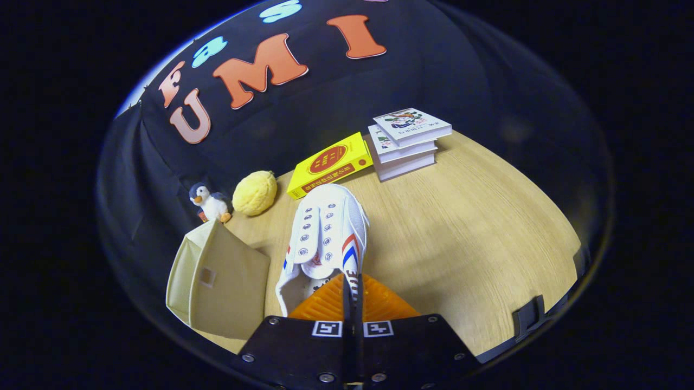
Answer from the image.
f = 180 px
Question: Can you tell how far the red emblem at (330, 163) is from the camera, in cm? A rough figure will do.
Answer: 48

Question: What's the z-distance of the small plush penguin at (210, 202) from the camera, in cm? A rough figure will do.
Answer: 56

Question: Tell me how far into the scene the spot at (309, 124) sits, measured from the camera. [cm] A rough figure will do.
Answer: 64

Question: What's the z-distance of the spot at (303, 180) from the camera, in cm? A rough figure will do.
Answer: 49

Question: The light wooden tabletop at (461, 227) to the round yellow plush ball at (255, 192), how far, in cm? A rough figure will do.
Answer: 53

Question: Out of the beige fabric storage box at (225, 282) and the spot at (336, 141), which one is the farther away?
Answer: spot at (336, 141)

